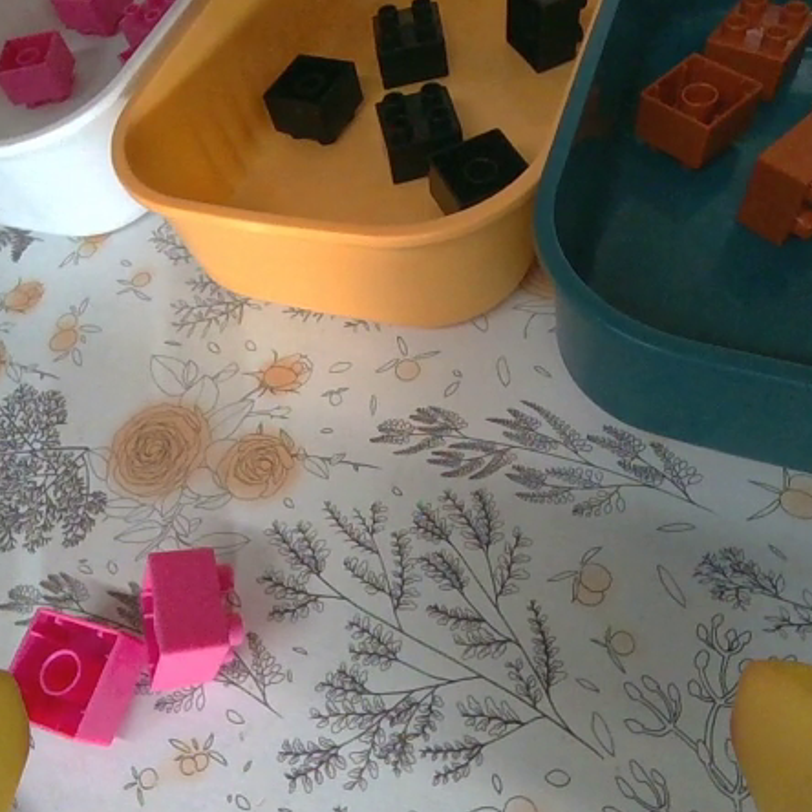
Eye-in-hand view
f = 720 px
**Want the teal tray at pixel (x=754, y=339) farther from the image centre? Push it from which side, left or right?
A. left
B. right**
A

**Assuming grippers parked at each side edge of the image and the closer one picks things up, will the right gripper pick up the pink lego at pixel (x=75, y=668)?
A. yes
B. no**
B

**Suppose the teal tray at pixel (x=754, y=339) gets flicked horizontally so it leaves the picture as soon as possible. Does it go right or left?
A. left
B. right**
B

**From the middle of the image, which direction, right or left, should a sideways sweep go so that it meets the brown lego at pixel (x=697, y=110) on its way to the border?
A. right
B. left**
A

